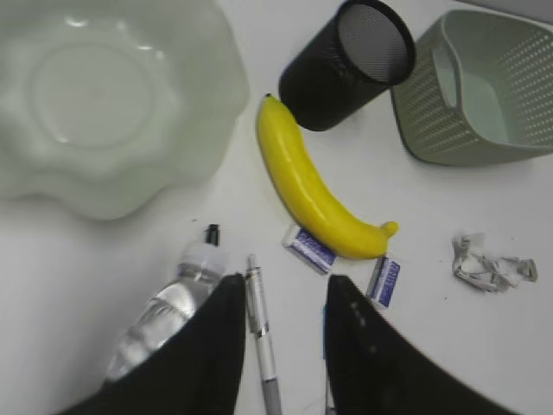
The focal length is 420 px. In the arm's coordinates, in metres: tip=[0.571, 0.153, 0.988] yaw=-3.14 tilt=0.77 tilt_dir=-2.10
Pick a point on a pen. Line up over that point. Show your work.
Pen: pixel (260, 338)
Going straight down, the gripper lands at: (163, 313)
Gap right in the picture ≈ 0.086 m
Gap up in the picture ≈ -0.018 m
Picture right, in the arm's axes = (cos(yaw), sin(yaw)) = (cos(-3.14), sin(-3.14)) = (-1.000, -0.002)
Picture up, in the arm's axes = (-sin(yaw), cos(yaw)) = (0.002, -1.000)
Move = gap right × picture right + gap up × picture up = 0.086 × (-1.000, -0.002) + (-0.018) × (0.002, -1.000) = (-0.086, 0.018) m
Target = tip + move = (0.571, 0.153) + (-0.086, 0.018) = (0.485, 0.171) m
Distance to move = √((-0.086)² + 0.018²) = 0.088 m
Lined up already (within 0.02 m)? 0.088 ≥ 0.02, so no
